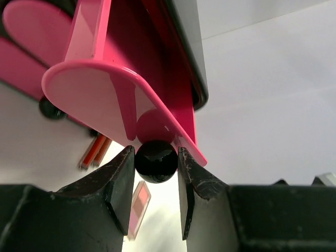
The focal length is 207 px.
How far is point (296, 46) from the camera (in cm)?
60.4
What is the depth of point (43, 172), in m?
0.228
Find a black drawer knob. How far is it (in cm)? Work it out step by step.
Pixel: (156, 162)
Endpoints: (156, 140), (156, 183)
Span in the image = 183 - 140 = 43 px
Physical span ≈ 2.9 cm
Depth = focal length × physical span / span in the image = 207 × 2.9 / 43 = 14.0 cm
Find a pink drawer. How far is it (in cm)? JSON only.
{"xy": [89, 94], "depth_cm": 9.6}
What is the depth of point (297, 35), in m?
0.602
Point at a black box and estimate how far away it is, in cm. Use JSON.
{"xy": [189, 52], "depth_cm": 17.1}
